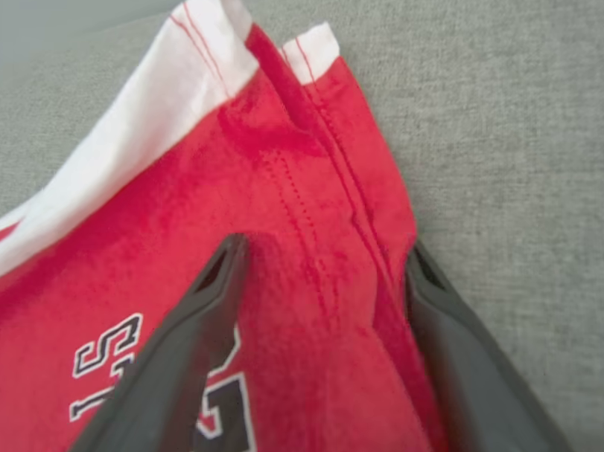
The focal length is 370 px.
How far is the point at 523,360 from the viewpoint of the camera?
0.263 feet

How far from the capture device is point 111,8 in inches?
22.60

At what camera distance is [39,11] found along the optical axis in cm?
60.5

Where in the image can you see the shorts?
(276, 192)

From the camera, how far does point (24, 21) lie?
638 millimetres

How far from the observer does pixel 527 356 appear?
8.0cm

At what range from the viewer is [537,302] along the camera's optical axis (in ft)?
0.265

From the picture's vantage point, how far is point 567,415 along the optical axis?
0.074m

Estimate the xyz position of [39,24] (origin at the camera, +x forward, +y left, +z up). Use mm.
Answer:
(644, 475, 367)

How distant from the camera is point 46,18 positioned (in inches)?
24.51

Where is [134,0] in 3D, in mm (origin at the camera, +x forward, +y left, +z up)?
(547, 256, 347)
